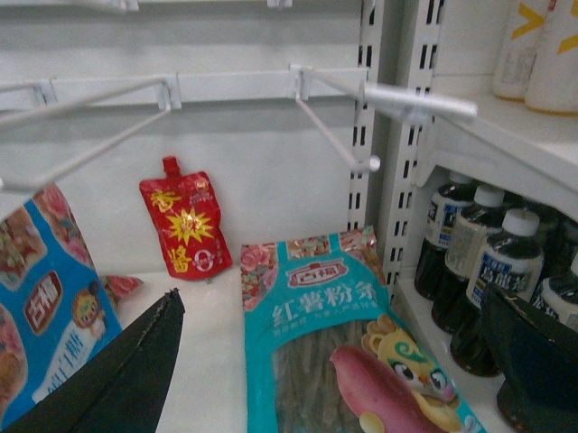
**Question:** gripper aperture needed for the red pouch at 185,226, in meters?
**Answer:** 0.090 m.

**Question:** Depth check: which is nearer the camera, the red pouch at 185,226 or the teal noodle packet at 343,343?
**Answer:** The teal noodle packet.

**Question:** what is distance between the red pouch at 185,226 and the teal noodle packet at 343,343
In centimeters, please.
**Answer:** 26.4 cm.

